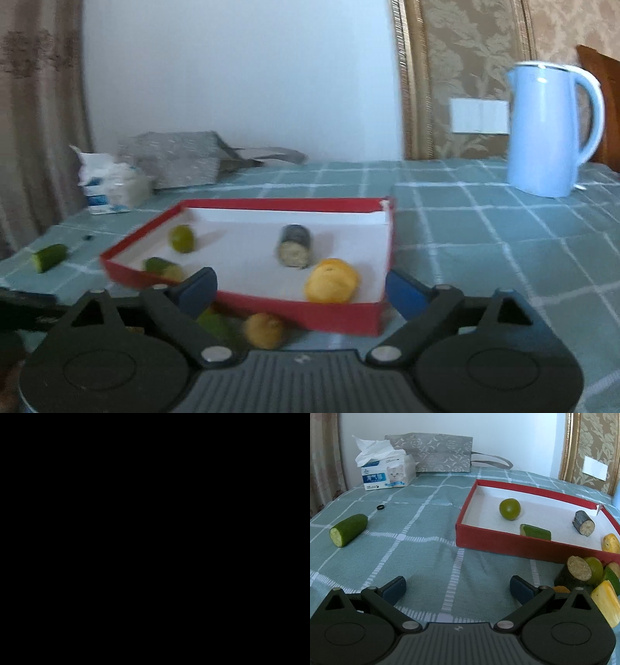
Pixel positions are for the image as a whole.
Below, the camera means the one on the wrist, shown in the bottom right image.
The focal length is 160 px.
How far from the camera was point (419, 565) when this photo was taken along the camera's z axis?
176mm

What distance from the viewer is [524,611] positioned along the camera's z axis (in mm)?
70

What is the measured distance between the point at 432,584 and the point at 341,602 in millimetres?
97

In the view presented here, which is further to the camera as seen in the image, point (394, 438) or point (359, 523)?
point (394, 438)

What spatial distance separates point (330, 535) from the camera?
0.594 feet

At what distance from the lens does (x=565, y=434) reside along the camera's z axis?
50.1 cm

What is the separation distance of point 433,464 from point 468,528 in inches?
14.30

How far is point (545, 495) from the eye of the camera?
317 mm

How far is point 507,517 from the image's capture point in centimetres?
24.7

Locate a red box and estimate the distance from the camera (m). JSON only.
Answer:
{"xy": [503, 544], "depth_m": 0.184}

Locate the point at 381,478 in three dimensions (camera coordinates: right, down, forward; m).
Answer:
(-0.215, -0.157, 0.357)

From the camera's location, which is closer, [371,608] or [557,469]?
[371,608]

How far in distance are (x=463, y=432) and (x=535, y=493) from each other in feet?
1.801

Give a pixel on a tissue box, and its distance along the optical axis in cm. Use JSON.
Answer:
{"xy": [387, 469], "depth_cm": 34.3}

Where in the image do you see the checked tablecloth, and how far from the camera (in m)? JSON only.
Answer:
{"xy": [416, 533], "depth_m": 0.224}

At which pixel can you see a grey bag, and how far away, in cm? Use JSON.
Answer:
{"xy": [436, 453], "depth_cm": 44.5}

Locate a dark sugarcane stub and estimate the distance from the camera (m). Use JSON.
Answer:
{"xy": [584, 523], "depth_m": 0.228}

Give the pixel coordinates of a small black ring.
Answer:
(381,507)

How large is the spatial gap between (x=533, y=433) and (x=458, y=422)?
362 mm

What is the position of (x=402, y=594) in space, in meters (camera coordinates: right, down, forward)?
(-0.055, 0.050, 0.131)

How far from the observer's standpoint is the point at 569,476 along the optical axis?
611mm

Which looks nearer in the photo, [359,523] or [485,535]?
[485,535]

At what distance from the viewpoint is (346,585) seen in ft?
0.459
